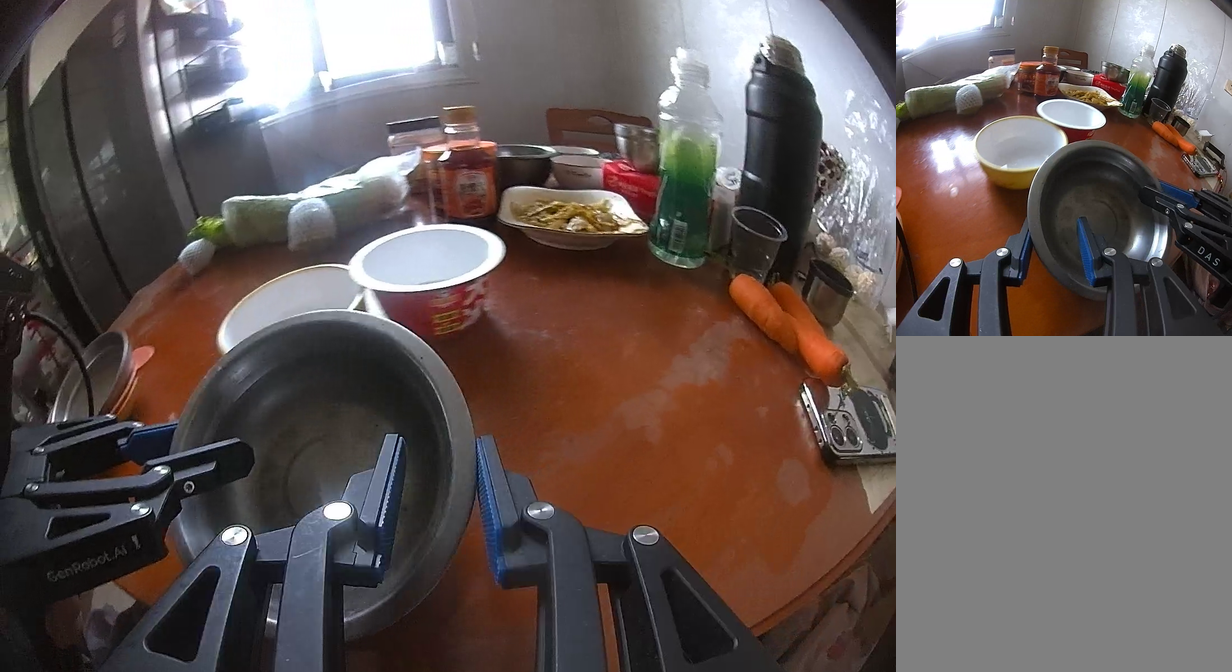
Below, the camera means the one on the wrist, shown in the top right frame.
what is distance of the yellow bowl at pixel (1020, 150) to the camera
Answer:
0.221 metres
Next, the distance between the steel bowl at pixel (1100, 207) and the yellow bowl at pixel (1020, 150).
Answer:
0.134 metres
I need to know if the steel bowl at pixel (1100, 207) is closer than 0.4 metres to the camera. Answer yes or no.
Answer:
yes
